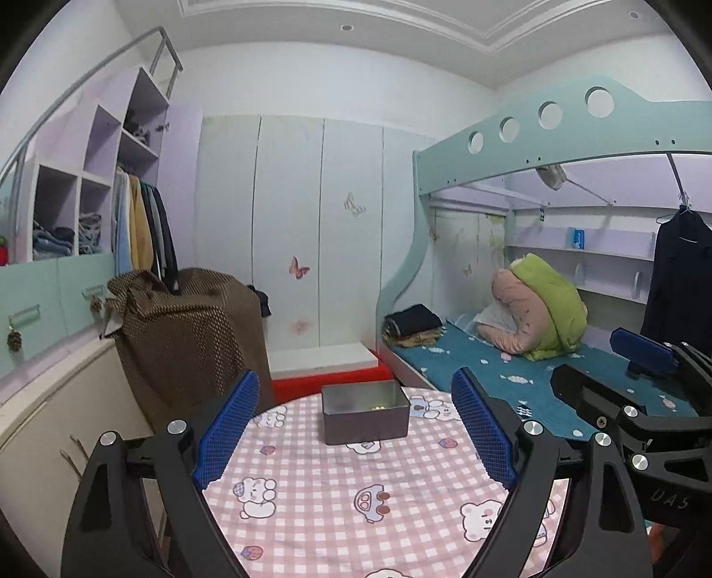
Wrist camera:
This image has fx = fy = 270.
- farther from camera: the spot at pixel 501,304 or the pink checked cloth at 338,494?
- The spot at pixel 501,304.
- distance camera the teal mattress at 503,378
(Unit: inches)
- About 45.3 in.
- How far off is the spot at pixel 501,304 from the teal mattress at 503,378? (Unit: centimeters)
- About 60.0 cm.
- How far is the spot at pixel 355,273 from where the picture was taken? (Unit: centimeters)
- About 173.8 cm.
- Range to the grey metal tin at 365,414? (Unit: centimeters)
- About 41.1 cm.
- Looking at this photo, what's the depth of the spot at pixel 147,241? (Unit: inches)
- About 37.1 in.
